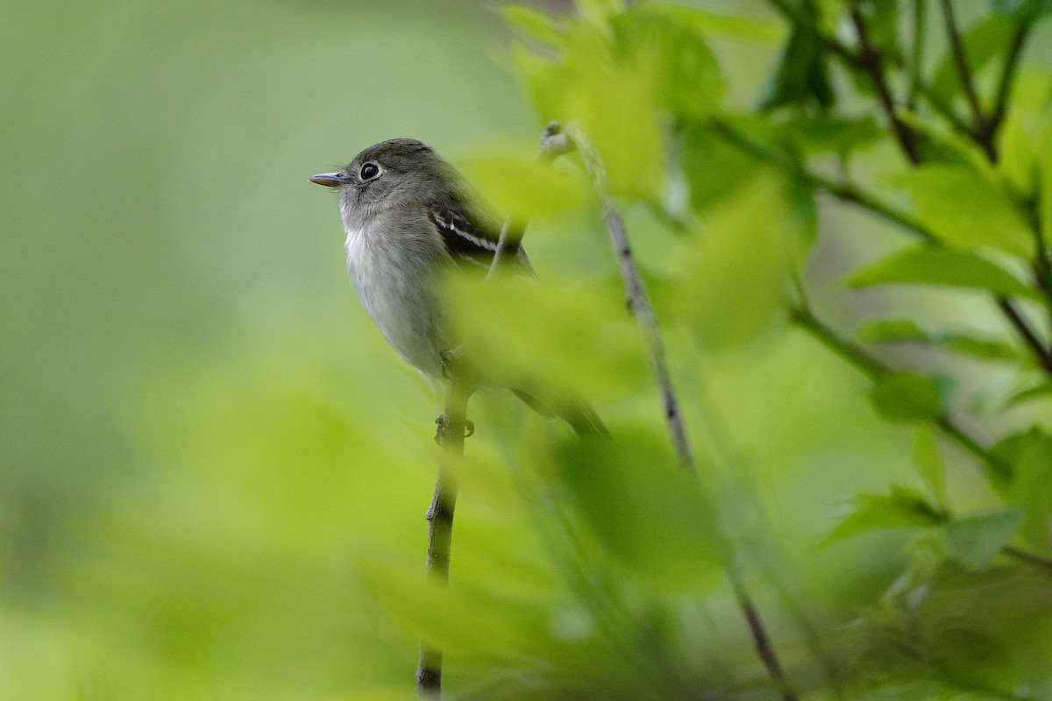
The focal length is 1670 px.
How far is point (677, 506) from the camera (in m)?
0.253
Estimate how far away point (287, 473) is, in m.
0.404
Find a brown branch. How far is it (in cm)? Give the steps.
Location: (880, 86)
Edges: (851, 6), (914, 164)
Size in pixels = sqrt((914 - 851)^2 + (164 - 6)^2) = 170 px
True size: about 5.0 cm
Depth = focal length * true size / size in pixels = 1670 * 5.0 / 170 = 49.1 cm
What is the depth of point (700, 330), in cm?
26.1
